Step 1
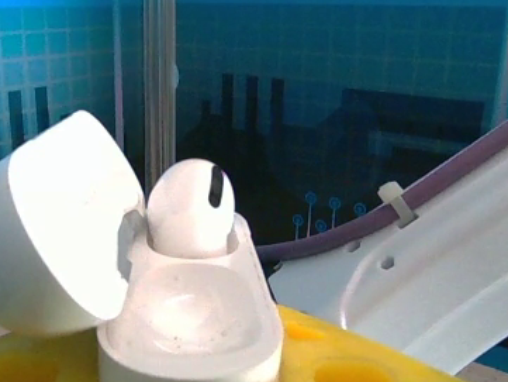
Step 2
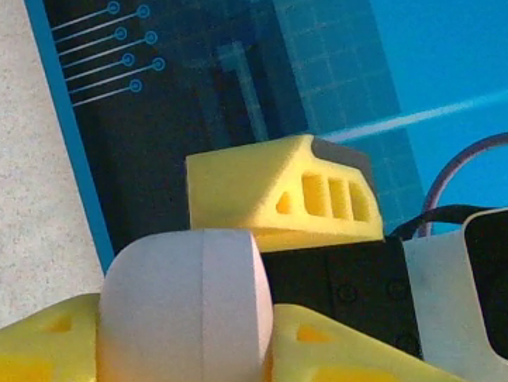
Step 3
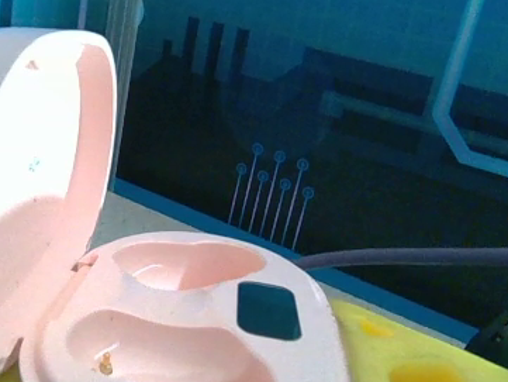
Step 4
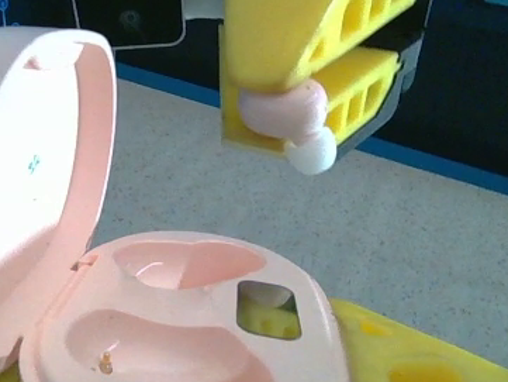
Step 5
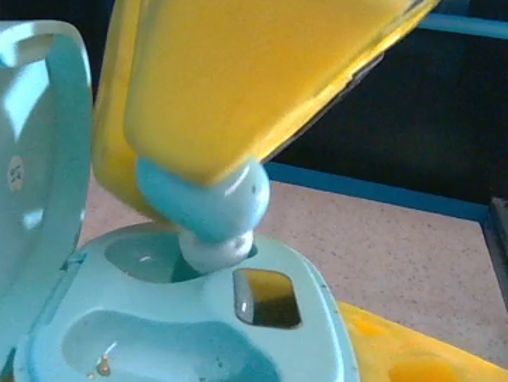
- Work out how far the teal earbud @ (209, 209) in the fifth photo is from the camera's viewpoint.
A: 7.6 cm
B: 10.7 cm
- A
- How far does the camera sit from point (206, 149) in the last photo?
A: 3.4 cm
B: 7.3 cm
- B
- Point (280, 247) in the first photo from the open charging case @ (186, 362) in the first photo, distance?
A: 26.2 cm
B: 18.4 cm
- B
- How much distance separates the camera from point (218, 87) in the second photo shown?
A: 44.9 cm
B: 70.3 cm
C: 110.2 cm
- B
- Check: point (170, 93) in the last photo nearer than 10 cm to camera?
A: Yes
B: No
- A
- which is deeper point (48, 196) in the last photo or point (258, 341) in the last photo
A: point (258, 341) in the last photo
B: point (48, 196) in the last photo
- B
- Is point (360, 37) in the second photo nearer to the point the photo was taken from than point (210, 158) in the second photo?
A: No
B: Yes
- A
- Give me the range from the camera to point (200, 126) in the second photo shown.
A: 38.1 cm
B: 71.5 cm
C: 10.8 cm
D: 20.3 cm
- B
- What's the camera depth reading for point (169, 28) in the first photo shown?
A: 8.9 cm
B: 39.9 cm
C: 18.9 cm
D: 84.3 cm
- D
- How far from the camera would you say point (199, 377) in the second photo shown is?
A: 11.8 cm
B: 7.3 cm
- B
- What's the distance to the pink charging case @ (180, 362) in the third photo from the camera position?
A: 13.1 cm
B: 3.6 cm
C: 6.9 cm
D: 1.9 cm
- C
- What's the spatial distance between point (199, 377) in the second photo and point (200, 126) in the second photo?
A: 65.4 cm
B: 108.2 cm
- A
